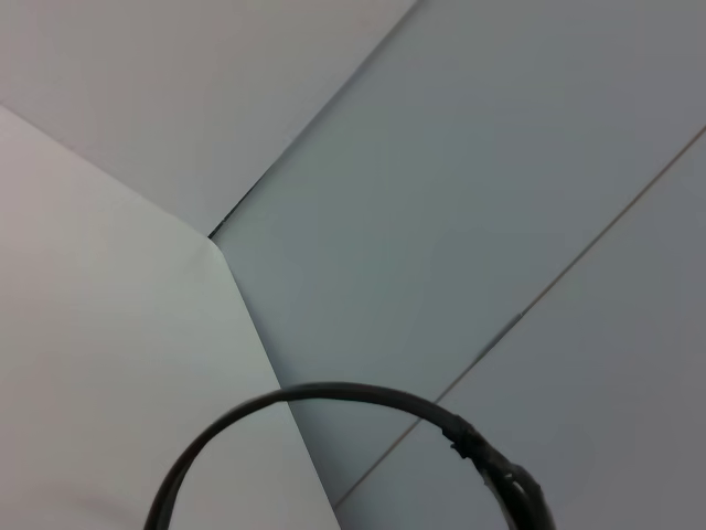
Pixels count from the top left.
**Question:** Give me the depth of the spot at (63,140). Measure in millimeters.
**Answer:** About 683 millimeters from the camera.

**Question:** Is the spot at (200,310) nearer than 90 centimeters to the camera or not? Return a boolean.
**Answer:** True

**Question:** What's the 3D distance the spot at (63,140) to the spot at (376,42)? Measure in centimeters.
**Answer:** Roughly 34.7 centimeters.

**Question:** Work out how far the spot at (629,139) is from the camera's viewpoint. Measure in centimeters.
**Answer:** I'd say 49.8 centimeters.

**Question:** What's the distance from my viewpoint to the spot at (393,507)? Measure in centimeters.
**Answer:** I'd estimate 49.0 centimeters.

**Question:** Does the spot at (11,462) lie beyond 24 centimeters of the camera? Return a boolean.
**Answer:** True

